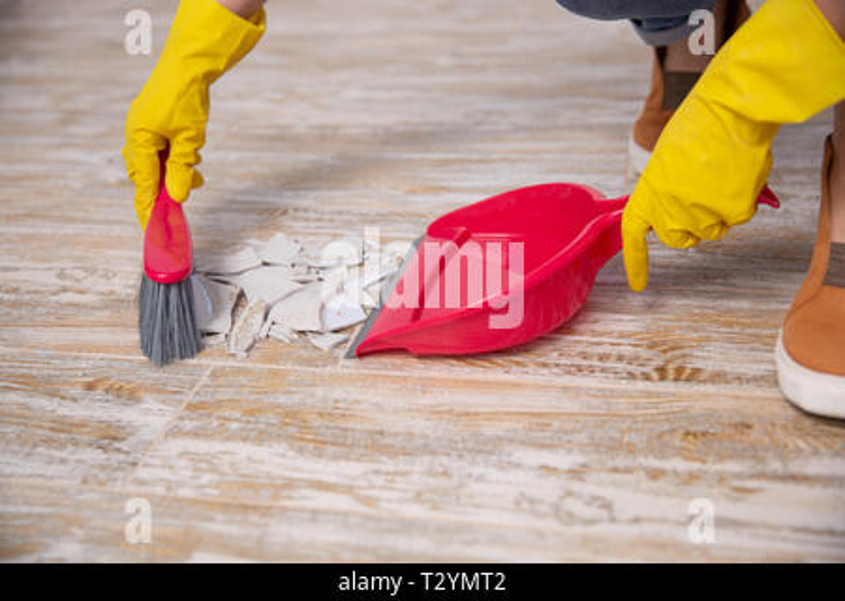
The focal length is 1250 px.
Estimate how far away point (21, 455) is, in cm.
80.7
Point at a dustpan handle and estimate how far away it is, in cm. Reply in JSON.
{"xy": [622, 201], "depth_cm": 88.3}
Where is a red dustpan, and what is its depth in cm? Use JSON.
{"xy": [500, 271], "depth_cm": 89.5}
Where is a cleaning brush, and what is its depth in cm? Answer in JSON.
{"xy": [168, 282], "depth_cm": 84.7}
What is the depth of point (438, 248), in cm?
92.7
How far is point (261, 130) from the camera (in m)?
1.276
